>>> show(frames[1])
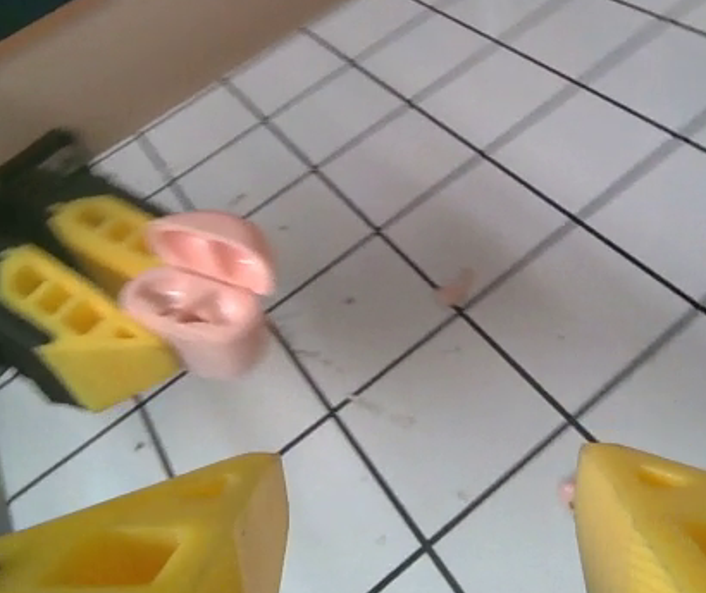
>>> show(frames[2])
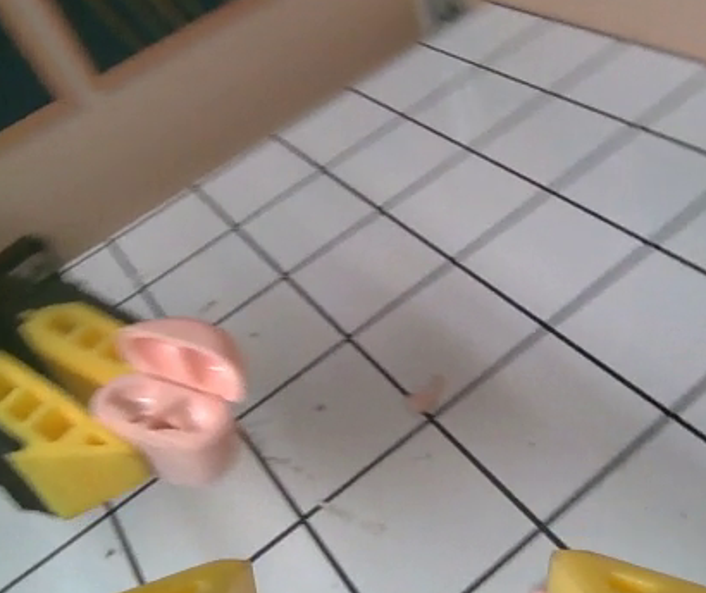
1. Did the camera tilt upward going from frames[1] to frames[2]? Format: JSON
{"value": "yes"}
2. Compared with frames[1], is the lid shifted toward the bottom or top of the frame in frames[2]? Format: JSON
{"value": "bottom"}
